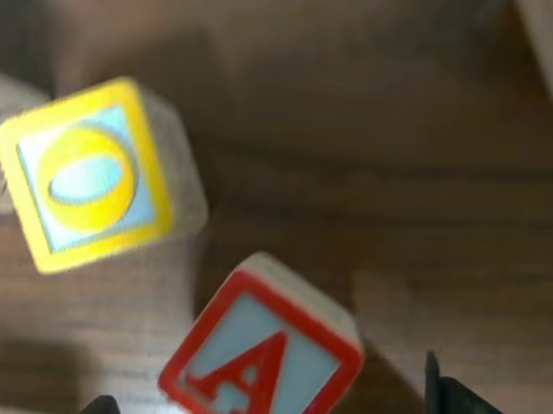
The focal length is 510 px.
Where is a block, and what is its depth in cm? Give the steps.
Pixel: (262, 369)
Edge pixels: (202, 314), (330, 407)
Span in pixels = sqrt((330 - 202)^2 + (407 - 314)^2) = 158 px
Real span ≈ 3.0 cm
Depth = focal length * real span / span in pixels = 510 * 3.0 / 158 = 9.7 cm
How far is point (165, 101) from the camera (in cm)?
12.5
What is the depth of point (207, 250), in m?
0.127
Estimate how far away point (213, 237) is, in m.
0.126
